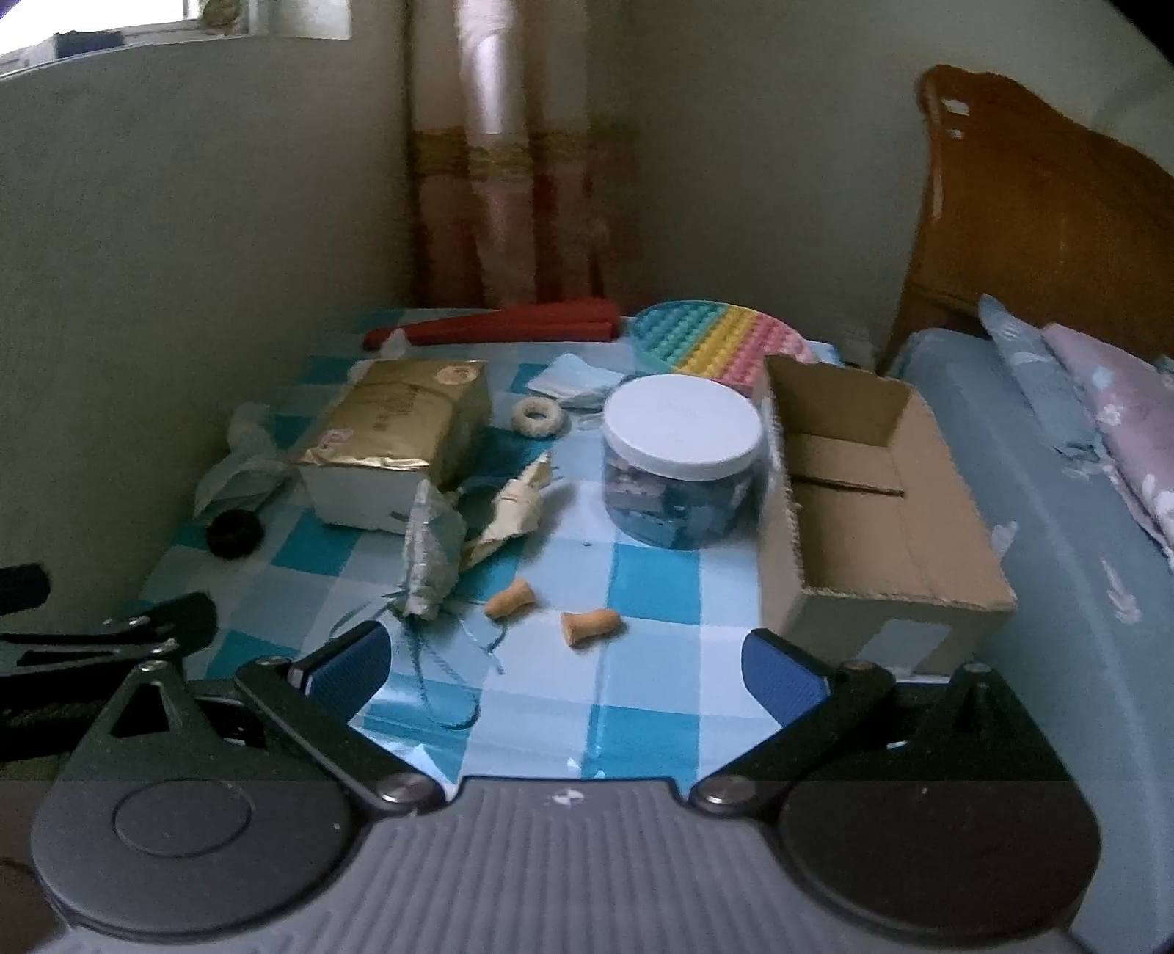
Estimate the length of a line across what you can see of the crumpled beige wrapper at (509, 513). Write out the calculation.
Real span ≈ 3.2 cm
Opposite edges: (491, 503), (536, 529)
Span in the image = √((536 − 491)² + (529 − 503)²) = 52 px
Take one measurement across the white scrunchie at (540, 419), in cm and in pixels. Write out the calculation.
Real span ≈ 4.4 cm
Opposite edges: (512, 414), (568, 420)
Span in the image = √((568 − 512)² + (420 − 414)²) = 56 px
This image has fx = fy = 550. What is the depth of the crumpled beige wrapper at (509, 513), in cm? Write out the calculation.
Distance from the camera = focal length × real span / span in the image = 550 × 3.2 / 52 = 33.8 cm
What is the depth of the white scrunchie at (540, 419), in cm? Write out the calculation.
Distance from the camera = focal length × real span / span in the image = 550 × 4.4 / 56 = 43.2 cm
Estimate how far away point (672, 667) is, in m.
0.27
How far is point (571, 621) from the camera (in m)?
0.28
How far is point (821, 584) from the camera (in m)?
0.31
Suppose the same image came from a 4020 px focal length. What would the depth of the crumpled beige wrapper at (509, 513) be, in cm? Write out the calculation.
Distance from the camera = focal length × real span / span in the image = 4020 × 3.2 / 52 = 247.4 cm
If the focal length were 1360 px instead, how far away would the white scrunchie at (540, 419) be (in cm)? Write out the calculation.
Distance from the camera = focal length × real span / span in the image = 1360 × 4.4 / 56 = 106.9 cm
